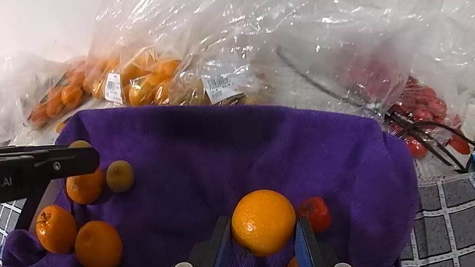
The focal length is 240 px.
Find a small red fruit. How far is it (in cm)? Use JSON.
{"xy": [315, 211], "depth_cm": 14.9}
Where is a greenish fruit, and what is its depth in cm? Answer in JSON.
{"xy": [119, 175], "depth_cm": 17.5}
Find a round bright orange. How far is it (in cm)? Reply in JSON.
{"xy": [264, 223], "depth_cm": 10.6}
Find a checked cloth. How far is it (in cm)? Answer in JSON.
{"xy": [453, 248], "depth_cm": 13.7}
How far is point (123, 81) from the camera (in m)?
0.241
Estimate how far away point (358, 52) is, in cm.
15.7
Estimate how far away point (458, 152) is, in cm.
19.1
